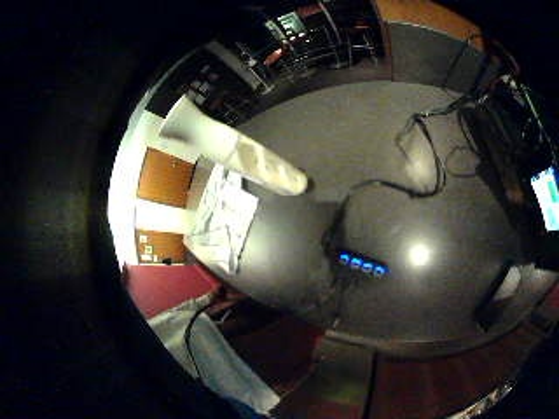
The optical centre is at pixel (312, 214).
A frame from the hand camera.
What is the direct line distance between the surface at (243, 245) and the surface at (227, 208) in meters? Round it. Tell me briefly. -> Around 0.14 metres.
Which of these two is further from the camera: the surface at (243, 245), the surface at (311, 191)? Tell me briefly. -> The surface at (243, 245) is the farther one.
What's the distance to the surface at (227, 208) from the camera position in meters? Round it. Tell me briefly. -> Somewhere near 0.38 metres.
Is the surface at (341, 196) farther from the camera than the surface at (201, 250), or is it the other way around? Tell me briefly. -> The surface at (201, 250) is further.
